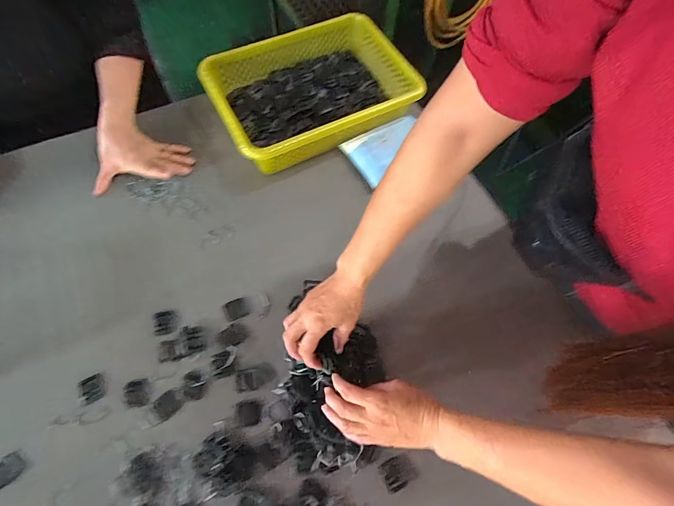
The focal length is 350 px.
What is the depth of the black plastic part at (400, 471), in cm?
45.2
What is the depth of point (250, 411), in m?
0.48
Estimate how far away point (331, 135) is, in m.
0.62
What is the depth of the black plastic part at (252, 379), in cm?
49.7
